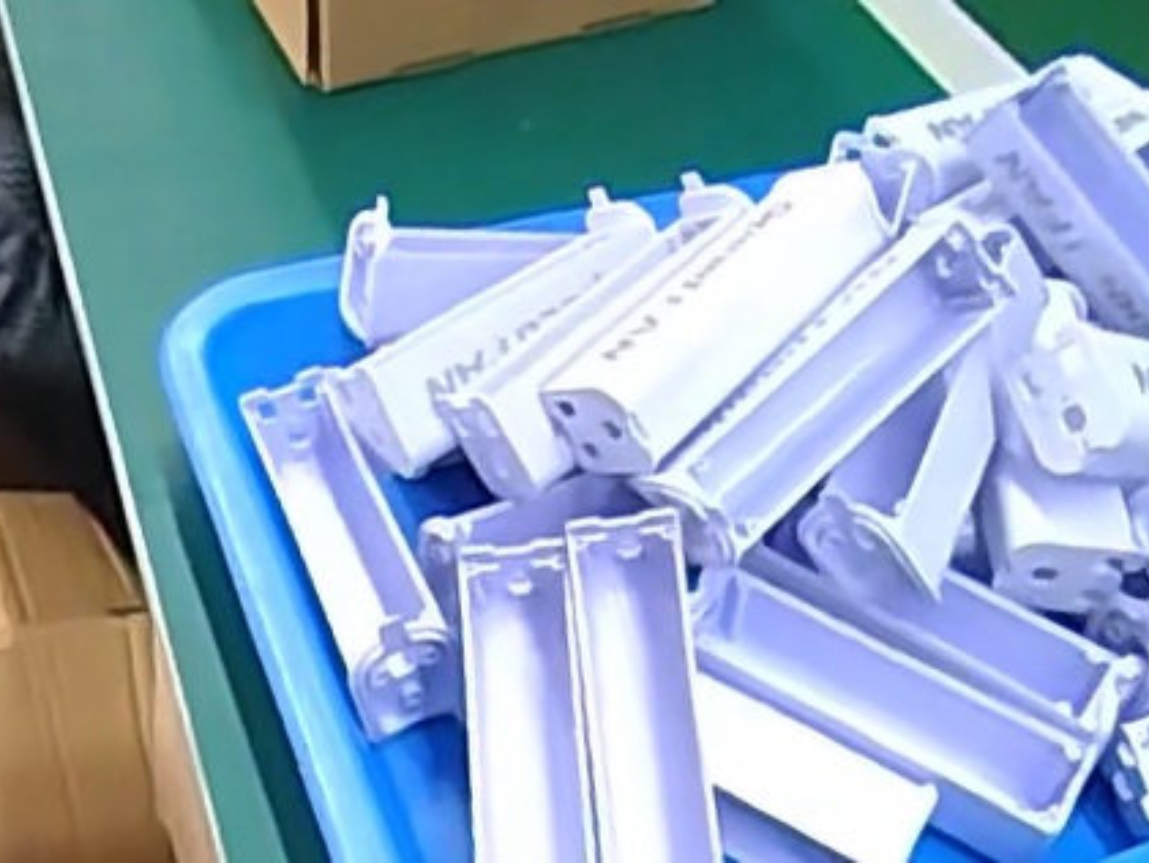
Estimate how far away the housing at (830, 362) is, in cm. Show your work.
Opposite edges: (683, 526), (1014, 229)
Real size ≈ 11.0 cm
Apparent size = √((1014 - 683)² + (526 - 229)²) = 445 px
Focal length ≈ 1570 px
Distance from the camera = focal length · real size / apparent size = 1570 · 11.0 / 445 = 38.8 cm
